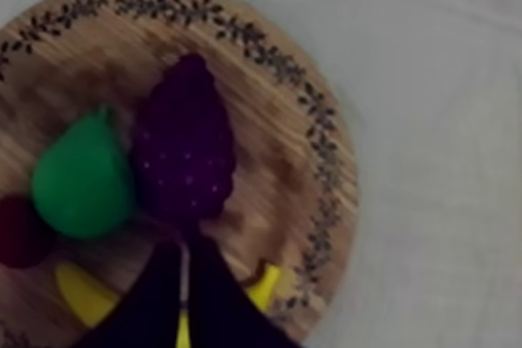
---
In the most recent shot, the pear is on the left.
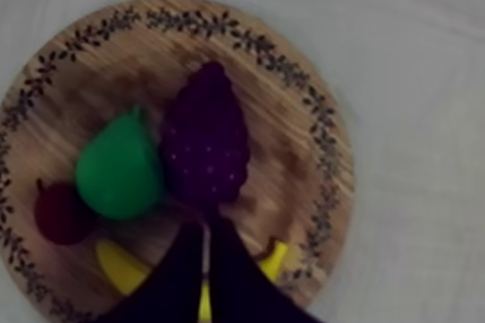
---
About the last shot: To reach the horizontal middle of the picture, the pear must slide right.
